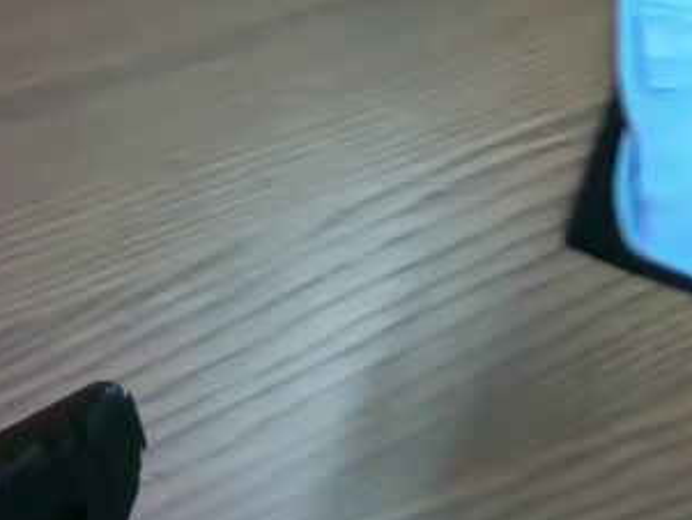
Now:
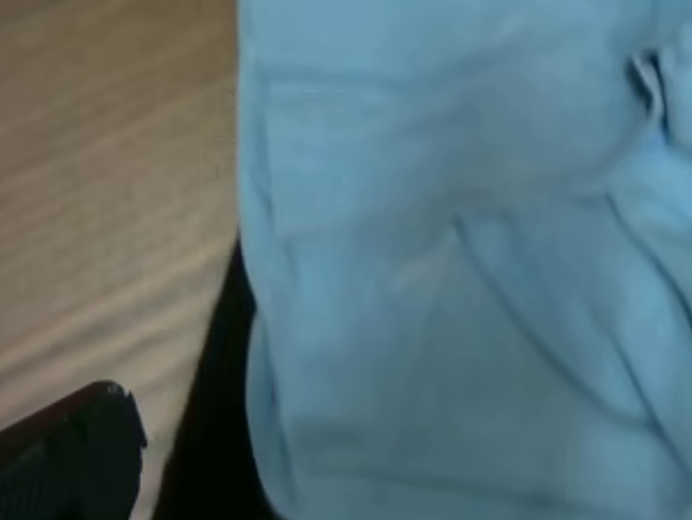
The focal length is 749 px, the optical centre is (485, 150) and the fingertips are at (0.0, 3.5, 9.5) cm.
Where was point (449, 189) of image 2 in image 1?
out of view
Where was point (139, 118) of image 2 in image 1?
[559, 21]
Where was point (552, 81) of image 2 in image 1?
out of view
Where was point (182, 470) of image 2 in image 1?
[579, 213]
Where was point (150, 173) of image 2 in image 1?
[565, 52]
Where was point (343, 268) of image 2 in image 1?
[679, 112]
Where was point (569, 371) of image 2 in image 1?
out of view
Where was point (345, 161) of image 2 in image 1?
[683, 53]
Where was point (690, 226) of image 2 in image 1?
out of view
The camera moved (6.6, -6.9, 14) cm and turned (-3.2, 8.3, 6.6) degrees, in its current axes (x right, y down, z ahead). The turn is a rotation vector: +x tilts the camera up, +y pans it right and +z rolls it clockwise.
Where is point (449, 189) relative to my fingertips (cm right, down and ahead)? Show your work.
Same point in image 1: out of view, so can't triangulate
Depth ≈ 18.7 cm
Right of the camera = (x - centre x) × depth / focal length = (449 - 485) × 18.7 / 749 = -0.9 cm
Down from the camera = (y - centre y) × depth / focal length = (189 - 150) × 18.7 / 749 = 1.0 cm
Offset = (right, down, depth) - fingertips = (-0.9, 1.0, 18.7) - (0.0, 3.5, 9.5) = (-0.9, -2.5, 9.2) cm
Between the fingers? no
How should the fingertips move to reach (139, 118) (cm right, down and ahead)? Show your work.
Same point in image 1: (559, 21)
Lens distortion: small
Corrected for the turn = (559, 21) rotated by (3.2, -8.3, -6.6) degrees = (433, -24)
Parallax in x = 433 - 139 = 294 px
Pixels from centre = 433 - 485 = -52 px
Depth = (focal length × move right - pixels from centre × move ahead) / parallax = (749 × 6.6 - (-52) × 14) / 294 = (4943.4 - (-728)) / 294 = 5671.4 / 294 = 19.3 cm
Right of the camera = (x - centre x) × depth / focal length = (139 - 485) × 19.3 / 749 = -8.9 cm
Down from the camera = (y - centre y) × depth / focal length = (118 - 150) × 19.3 / 749 = -0.8 cm
Offset = (right, down, depth) - fingertips = (-8.9, -0.8, 19.3) - (0.0, 3.5, 9.5) = (-8.9, -4.3, 9.8) cm
Between the fingers? no
